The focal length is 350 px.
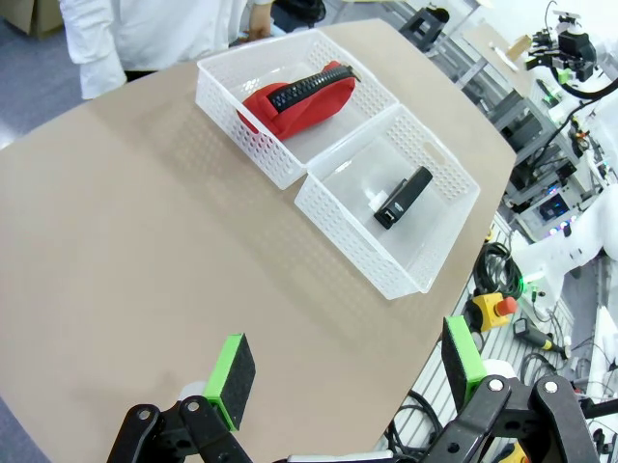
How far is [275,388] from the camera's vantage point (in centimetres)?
36.2

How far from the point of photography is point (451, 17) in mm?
3170

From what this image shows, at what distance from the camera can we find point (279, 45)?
0.531 metres

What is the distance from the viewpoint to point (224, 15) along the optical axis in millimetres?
597

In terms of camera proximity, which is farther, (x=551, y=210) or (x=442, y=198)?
(x=551, y=210)

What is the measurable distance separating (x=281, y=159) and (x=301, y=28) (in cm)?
158.4

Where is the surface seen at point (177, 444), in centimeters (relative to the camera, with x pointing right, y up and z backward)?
(-4.2, -6.5, -9.1)

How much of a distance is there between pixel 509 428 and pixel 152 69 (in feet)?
2.627

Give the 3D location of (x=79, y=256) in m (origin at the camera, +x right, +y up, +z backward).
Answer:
(-0.253, -0.021, -0.326)

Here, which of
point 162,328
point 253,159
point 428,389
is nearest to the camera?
point 162,328

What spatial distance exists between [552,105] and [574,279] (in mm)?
1601

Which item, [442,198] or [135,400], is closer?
[135,400]

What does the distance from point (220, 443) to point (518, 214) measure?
2988mm

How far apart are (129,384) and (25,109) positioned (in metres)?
1.693

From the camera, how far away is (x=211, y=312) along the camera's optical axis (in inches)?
14.56

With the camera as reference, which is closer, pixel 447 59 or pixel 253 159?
pixel 253 159

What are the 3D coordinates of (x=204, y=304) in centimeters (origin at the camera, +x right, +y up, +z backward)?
(-11.7, -7.4, -36.9)

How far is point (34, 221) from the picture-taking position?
31.4cm

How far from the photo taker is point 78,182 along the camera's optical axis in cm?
35.7

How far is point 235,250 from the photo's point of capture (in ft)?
1.355

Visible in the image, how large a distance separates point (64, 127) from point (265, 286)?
348 millimetres

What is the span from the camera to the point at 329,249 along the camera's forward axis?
473 mm

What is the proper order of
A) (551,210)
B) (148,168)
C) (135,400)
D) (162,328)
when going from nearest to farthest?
1. (135,400)
2. (162,328)
3. (148,168)
4. (551,210)
